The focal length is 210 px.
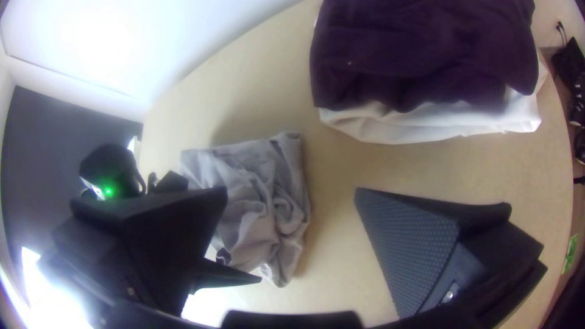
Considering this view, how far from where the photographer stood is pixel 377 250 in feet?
0.262

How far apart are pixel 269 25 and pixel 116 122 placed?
5.747ft

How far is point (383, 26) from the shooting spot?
0.157 m

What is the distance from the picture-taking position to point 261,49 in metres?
0.371

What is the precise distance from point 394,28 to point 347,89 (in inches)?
3.12

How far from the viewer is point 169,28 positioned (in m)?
0.569

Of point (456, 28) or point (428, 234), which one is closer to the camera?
point (428, 234)

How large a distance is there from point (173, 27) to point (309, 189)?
706 millimetres

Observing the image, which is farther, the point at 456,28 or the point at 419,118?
the point at 419,118

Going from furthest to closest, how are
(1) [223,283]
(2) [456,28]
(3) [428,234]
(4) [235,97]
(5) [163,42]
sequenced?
(5) [163,42]
(4) [235,97]
(1) [223,283]
(2) [456,28]
(3) [428,234]

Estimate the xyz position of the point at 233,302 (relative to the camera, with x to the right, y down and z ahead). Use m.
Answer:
(-0.113, 0.307, 0.294)

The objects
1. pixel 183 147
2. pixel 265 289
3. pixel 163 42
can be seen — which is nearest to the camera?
pixel 265 289

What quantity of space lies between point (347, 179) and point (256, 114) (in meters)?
0.184

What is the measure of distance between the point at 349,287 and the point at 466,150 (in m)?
0.203

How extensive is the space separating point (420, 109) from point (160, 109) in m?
0.785

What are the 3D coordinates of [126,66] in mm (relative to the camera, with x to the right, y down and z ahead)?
(-805, -353, 725)

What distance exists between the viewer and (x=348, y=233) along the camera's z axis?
21.8 centimetres

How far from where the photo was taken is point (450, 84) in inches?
5.19

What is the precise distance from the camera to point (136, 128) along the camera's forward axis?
4.876 ft

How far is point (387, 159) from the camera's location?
0.211m

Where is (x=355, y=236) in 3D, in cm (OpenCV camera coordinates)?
(7.1, 11.0, 21.3)

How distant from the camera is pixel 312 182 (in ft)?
0.844

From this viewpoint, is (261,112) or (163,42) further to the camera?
(163,42)
